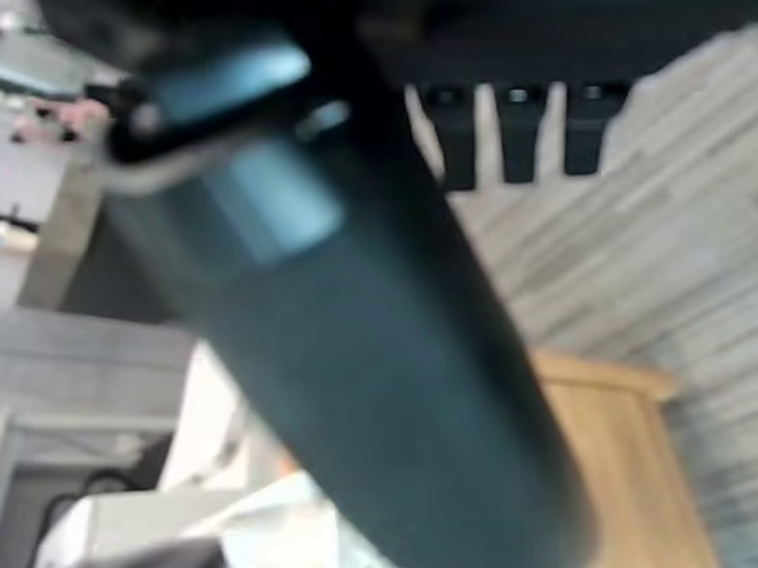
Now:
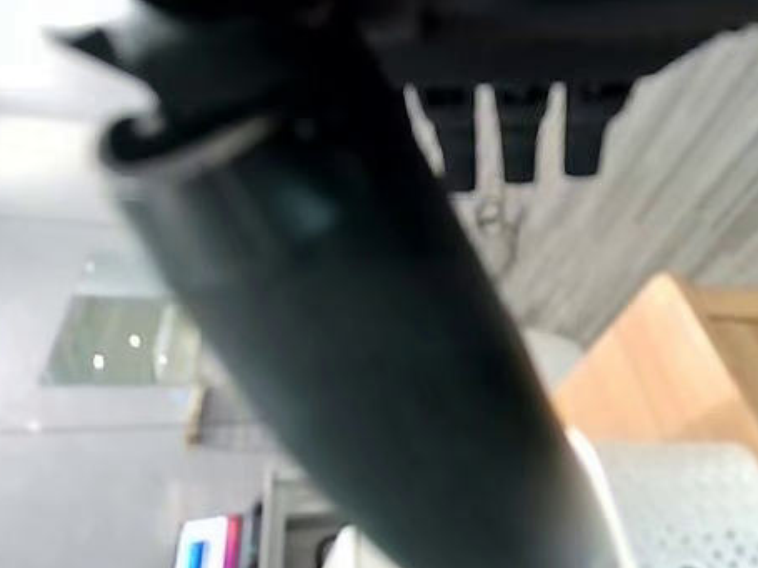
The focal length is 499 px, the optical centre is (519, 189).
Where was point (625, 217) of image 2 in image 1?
hidden
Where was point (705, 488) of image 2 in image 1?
hidden
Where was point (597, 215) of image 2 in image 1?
hidden
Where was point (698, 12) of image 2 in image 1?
on the gripper
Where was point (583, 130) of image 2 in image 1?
on the gripper
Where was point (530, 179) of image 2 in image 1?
on the gripper
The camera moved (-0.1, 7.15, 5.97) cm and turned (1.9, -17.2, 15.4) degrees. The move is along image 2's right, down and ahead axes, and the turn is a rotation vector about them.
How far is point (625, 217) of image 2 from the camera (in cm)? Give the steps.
Same point in image 1: hidden, so can't triangulate
Depth by eye: about 111.3 cm
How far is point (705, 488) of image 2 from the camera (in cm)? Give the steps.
Same point in image 1: hidden, so can't triangulate
Depth by eye: about 28.8 cm
